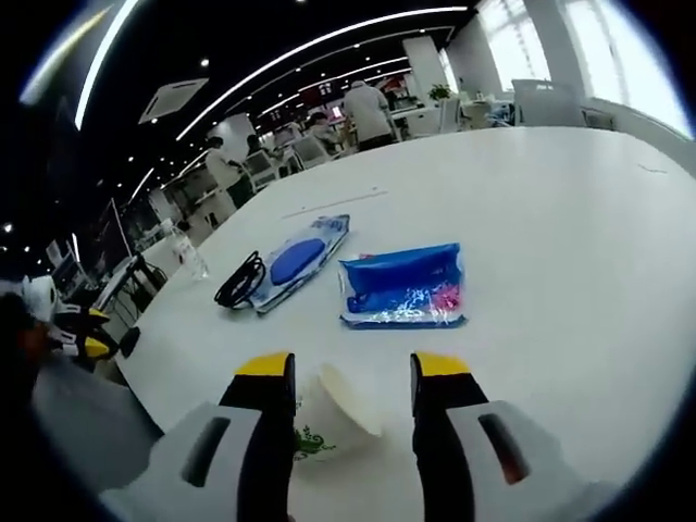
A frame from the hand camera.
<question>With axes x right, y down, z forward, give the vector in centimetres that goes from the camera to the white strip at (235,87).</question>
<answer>(-230.6, -335.6, 320.6)</answer>
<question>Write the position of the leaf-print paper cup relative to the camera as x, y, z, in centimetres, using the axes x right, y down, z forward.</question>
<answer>(-1.1, 14.0, 14.1)</answer>
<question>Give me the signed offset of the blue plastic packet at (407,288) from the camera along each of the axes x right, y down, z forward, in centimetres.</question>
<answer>(5.6, 3.3, 22.9)</answer>
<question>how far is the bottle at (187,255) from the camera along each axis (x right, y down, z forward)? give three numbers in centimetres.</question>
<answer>(-38.4, -0.4, 44.1)</answer>
